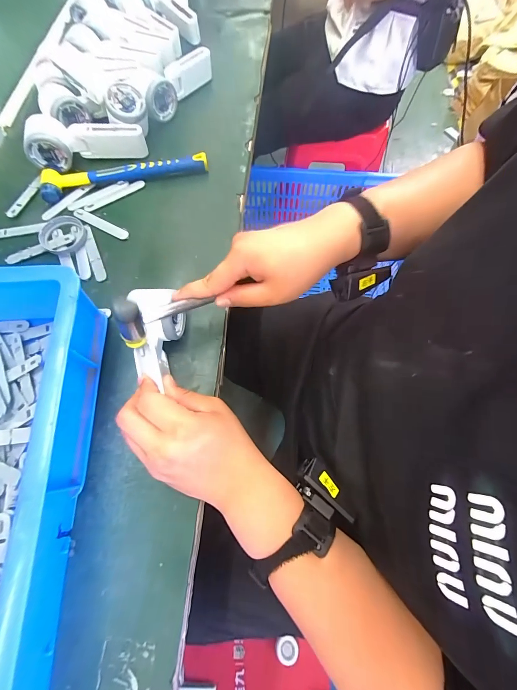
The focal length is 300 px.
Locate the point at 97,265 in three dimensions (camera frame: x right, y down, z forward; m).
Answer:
(-0.218, -0.108, 0.402)

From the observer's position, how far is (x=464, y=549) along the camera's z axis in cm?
17.6

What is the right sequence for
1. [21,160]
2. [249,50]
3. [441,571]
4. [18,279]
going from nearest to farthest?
[441,571]
[18,279]
[21,160]
[249,50]

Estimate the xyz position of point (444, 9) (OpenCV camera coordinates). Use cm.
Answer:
(40.3, -72.5, 64.3)

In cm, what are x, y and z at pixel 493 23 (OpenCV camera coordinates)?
(121.9, -167.0, 154.3)

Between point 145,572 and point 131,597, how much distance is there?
0.022m

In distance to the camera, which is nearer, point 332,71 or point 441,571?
point 441,571

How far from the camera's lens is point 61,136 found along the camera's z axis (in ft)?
1.423

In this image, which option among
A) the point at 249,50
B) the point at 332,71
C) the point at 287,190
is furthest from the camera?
the point at 287,190

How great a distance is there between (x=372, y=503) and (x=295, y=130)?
0.931m

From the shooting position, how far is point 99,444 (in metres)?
0.325

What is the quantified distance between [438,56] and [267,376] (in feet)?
2.858

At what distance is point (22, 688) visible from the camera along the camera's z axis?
0.744ft

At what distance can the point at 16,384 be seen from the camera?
329 millimetres

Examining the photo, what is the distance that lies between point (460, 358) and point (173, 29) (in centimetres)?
71.8

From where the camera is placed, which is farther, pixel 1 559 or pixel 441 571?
pixel 1 559

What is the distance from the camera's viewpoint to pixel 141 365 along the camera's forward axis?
0.308 meters

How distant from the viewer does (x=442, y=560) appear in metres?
0.185

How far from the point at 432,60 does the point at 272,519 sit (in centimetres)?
104.0

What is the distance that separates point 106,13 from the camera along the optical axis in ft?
1.744

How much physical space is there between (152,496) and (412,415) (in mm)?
265

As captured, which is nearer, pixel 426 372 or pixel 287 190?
pixel 426 372

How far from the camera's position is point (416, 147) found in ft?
4.895
